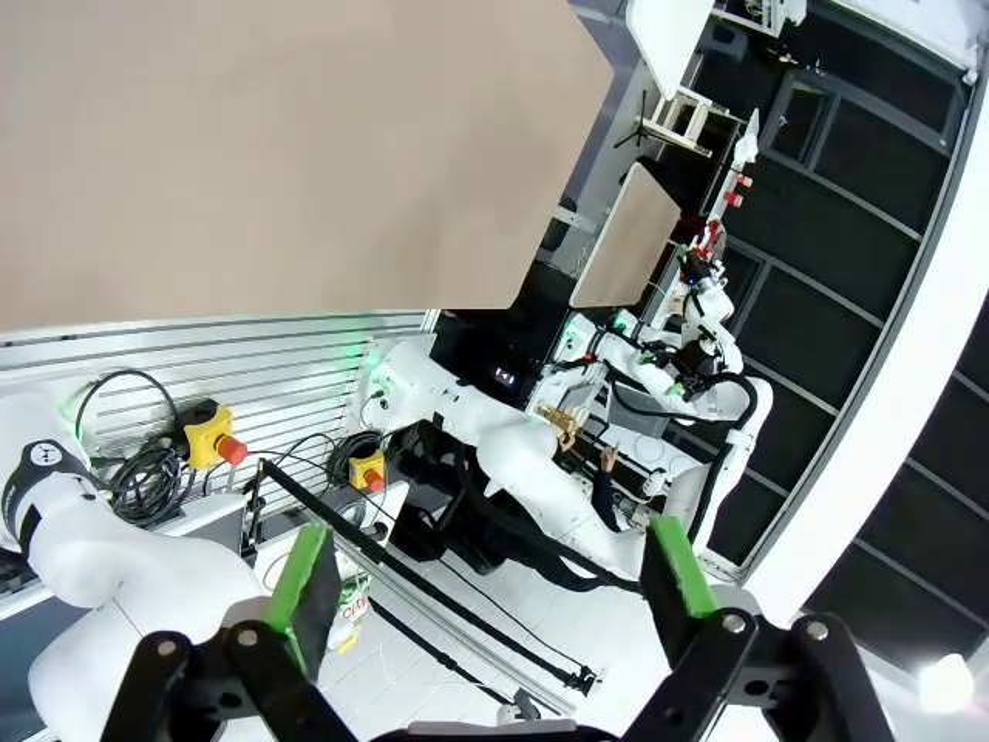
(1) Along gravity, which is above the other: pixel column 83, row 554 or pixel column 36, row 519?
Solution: pixel column 83, row 554
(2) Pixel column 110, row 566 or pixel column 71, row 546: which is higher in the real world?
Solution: pixel column 110, row 566
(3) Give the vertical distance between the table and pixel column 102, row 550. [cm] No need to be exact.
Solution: 12
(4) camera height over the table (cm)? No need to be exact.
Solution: 46
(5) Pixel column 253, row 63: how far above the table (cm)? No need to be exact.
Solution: 0
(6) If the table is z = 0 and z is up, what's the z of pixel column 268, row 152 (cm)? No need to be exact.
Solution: 0
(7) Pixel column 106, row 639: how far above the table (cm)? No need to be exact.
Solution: 20
